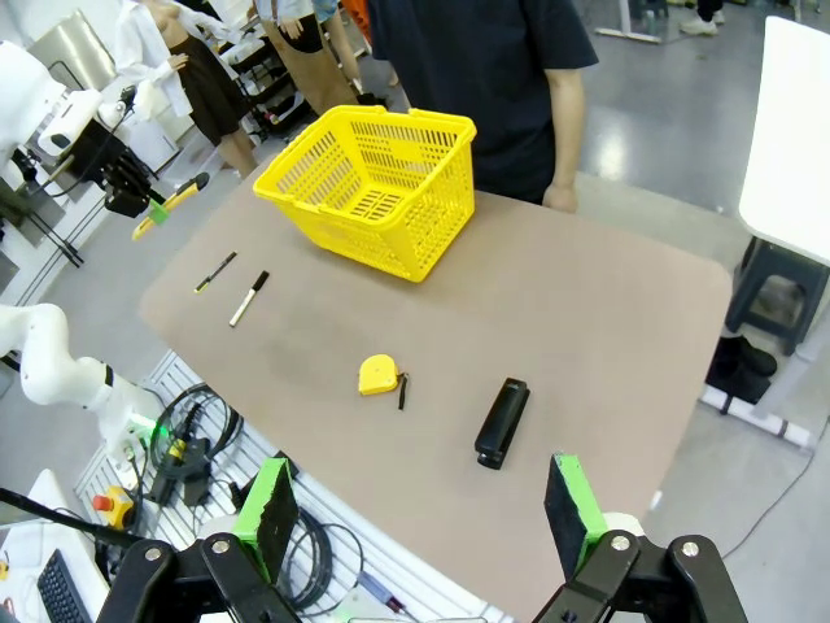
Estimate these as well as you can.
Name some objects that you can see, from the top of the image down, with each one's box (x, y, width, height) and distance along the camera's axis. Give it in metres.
- yellow plastic basket: [254, 106, 222, 176], 0.969 m
- dark plastic stool: [725, 238, 105, 118], 1.178 m
- black shoe: [715, 336, 62, 40], 1.245 m
- yellow tape measure: [358, 354, 40, 42], 0.703 m
- black shoe: [706, 358, 64, 46], 1.305 m
- black stapler: [475, 378, 55, 92], 0.566 m
- red emergency stop button: [92, 496, 22, 15], 0.827 m

